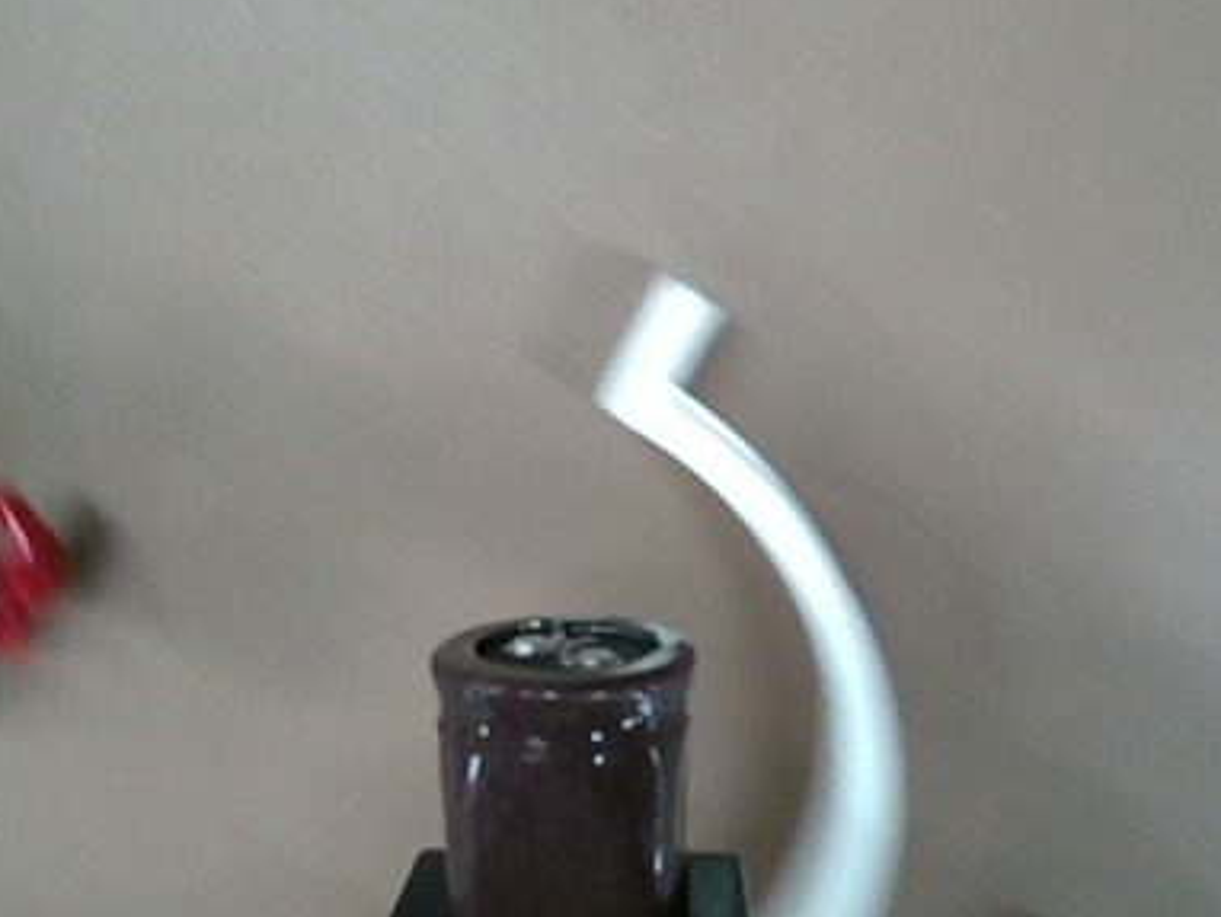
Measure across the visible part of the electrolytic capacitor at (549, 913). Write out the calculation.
True size ~ 2.6 cm
Edges: (449, 913), (685, 913)
Size in the image = 685 - 449 = 236 px
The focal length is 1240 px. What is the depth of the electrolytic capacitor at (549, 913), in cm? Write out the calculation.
Depth = focal length * true size / size in the image = 1240 * 2.6 / 236 = 13.7 cm
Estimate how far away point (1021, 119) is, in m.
0.225
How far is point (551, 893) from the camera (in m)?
0.131
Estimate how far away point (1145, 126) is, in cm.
22.5
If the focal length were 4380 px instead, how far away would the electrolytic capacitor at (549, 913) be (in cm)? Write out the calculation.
Depth = focal length * true size / size in the image = 4380 * 2.6 / 236 = 48.3 cm
